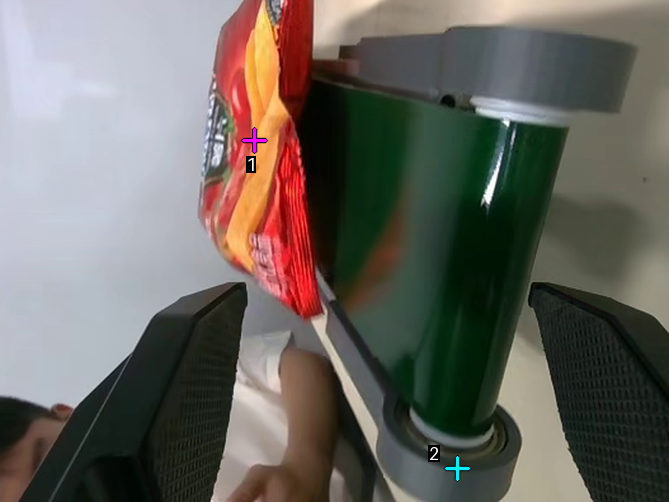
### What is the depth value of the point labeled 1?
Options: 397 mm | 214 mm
214 mm

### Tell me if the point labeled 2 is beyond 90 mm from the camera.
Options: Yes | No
Yes

